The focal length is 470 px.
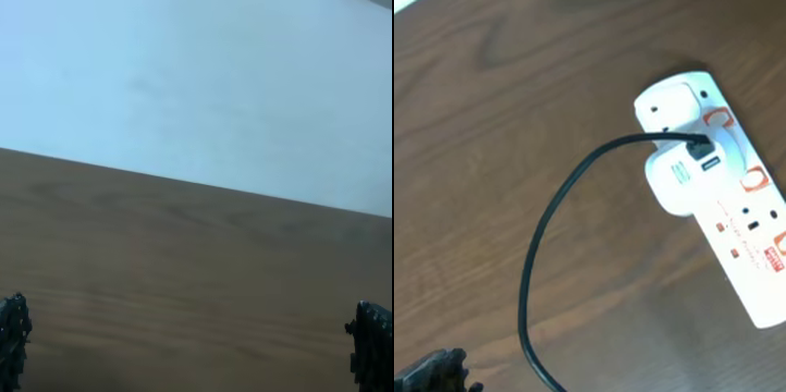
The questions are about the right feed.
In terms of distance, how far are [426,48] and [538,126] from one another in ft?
0.466

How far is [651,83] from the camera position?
407 millimetres

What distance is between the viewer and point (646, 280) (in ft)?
1.266

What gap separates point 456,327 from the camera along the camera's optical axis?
43.9 centimetres

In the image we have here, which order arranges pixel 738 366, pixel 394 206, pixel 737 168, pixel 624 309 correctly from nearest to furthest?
pixel 737 168
pixel 738 366
pixel 624 309
pixel 394 206

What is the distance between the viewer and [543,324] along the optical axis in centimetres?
41.1

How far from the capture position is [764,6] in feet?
1.258

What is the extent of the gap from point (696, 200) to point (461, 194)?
22.6 cm

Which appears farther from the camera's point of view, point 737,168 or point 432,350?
point 432,350

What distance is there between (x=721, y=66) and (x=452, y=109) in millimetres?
248

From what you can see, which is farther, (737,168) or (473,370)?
(473,370)

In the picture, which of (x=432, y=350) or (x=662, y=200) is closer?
(x=662, y=200)

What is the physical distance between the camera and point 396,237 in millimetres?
471

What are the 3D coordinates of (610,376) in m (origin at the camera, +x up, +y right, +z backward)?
(-0.147, 0.017, -0.386)

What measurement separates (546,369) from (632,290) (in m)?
0.098

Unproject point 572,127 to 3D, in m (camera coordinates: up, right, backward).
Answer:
(0.060, -0.013, -0.426)

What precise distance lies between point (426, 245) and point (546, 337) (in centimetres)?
14.0

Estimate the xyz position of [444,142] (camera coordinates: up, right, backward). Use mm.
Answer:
(49, -130, -467)

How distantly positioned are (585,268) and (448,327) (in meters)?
0.135

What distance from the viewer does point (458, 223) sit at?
1.479 ft

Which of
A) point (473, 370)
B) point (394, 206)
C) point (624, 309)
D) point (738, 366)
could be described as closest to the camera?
point (738, 366)

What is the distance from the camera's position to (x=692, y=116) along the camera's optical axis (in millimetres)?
359

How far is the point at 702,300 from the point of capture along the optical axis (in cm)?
36.8
